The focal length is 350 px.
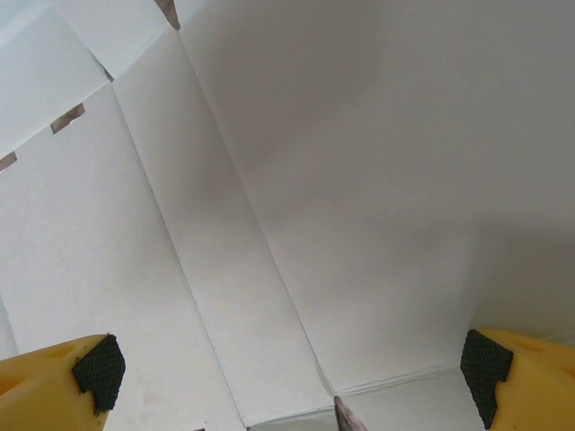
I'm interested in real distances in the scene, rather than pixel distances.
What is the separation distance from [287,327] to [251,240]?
0.033 metres

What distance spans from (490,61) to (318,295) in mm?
85

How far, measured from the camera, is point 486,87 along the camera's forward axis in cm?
9.4

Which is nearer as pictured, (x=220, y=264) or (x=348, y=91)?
(x=348, y=91)

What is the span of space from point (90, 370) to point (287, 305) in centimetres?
6.2

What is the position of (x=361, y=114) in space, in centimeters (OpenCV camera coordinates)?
(2.2, -3.2, 11.0)

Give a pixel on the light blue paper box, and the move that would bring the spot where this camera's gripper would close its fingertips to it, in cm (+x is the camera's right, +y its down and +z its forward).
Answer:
[314,224], offset (0.7, -3.2, 2.4)

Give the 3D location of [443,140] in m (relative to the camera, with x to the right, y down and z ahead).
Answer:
(0.044, -0.021, 0.099)

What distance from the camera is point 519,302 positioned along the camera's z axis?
90 millimetres

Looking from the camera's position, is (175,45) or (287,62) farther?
(175,45)

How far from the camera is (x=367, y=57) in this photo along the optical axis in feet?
0.360

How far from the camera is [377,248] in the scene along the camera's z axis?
0.108 metres

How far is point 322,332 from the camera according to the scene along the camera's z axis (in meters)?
0.116

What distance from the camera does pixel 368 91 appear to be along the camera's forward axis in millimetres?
109

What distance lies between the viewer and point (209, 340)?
0.451 feet

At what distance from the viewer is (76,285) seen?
17.7 centimetres

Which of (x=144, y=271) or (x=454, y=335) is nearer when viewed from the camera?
(x=454, y=335)

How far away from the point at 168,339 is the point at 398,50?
13.9 centimetres
